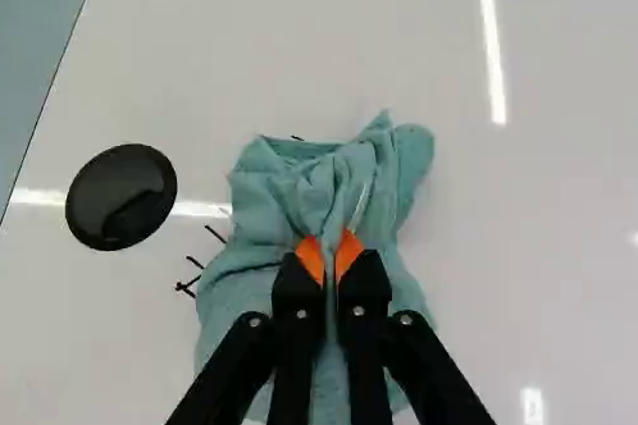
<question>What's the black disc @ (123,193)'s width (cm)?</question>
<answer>8.9 centimeters</answer>
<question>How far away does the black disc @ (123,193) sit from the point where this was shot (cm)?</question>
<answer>24.4 centimeters</answer>
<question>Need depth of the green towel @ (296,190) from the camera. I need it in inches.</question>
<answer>6.7 inches</answer>
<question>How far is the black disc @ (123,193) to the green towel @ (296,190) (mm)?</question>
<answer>163 millimeters</answer>
